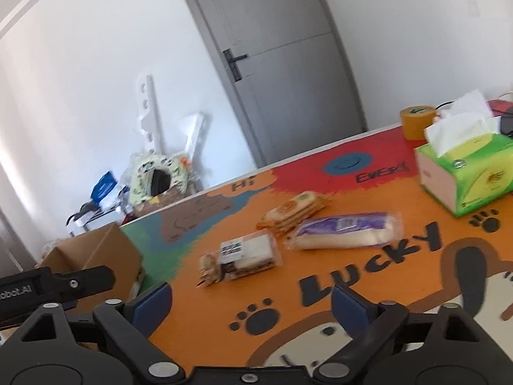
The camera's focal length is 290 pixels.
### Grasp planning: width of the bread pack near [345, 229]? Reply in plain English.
Approximately 4 cm.

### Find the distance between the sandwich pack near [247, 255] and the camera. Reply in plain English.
Roughly 33 cm.

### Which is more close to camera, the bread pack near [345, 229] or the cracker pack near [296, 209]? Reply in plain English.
The bread pack, I think.

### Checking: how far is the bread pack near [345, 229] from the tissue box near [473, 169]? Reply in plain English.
About 17 cm.

